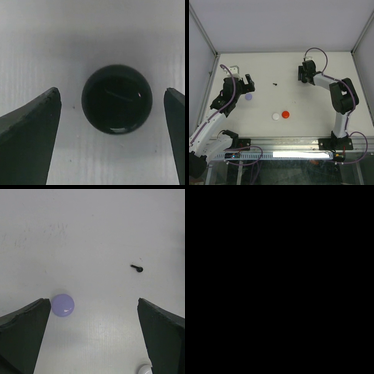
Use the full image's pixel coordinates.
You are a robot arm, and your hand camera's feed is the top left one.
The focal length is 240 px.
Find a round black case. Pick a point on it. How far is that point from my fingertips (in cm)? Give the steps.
Where the fingertips would meet: pixel (112, 93), depth: about 14.9 cm
Round black case: pixel (117, 99), depth: about 16.0 cm
Forward = object depth - fingertip depth = 16.0 - 14.9 = 1.1 cm
Right of the fingertips: about 0.3 cm
Down from the fingertips: about 0.5 cm
Straight-line distance = sqrt(forward^2 + right^2 + down^2) = sqrt(1.1^2 + 0.3^2 + 0.5^2) = 1.2 cm
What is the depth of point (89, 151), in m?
0.18
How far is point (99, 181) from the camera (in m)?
0.18
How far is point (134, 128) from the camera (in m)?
0.16
